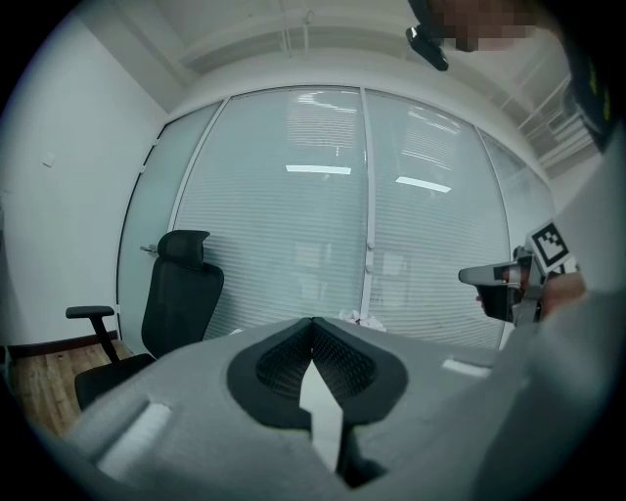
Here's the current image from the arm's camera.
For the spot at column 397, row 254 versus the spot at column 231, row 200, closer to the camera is the spot at column 397, row 254.
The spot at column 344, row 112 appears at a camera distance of seven hundred thirty-five millimetres.
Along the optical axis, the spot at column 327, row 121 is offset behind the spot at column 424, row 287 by one hundred fifty-six millimetres.
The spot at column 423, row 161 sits six hundred fifty-four millimetres from the camera.
